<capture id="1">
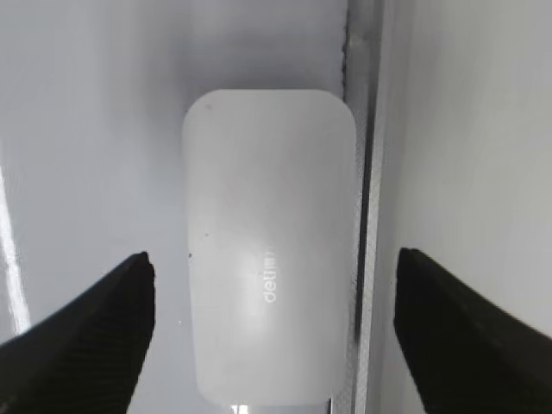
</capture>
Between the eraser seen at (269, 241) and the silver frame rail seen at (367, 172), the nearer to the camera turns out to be the eraser.
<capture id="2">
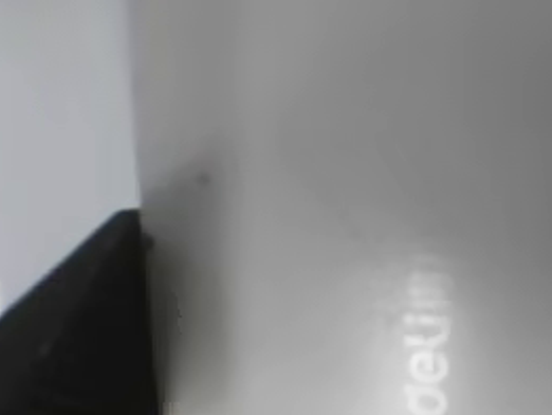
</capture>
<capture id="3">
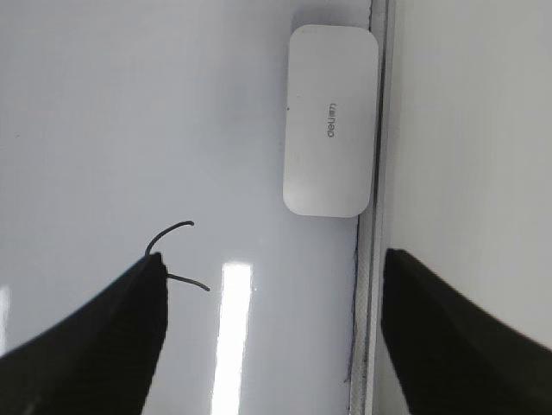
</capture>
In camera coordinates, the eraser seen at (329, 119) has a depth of 29 cm.
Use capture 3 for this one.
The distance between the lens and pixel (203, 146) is 32 cm.
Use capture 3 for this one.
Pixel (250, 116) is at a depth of 32 cm.
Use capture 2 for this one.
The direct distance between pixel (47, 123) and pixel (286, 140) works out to 7 cm.
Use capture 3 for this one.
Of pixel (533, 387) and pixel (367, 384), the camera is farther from pixel (367, 384).
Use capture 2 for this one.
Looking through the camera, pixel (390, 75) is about 10 cm away.
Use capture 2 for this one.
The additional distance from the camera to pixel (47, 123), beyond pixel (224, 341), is 4 cm.
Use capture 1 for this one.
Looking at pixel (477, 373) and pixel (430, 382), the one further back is pixel (430, 382).
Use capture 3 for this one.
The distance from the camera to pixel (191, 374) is 33 cm.
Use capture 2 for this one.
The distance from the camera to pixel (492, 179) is 11 cm.
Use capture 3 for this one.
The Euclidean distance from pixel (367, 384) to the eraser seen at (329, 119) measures 20 cm.
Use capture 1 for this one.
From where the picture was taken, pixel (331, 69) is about 17 cm away.
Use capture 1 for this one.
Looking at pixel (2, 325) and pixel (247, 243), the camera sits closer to pixel (247, 243).
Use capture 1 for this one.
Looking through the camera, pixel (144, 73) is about 18 cm away.
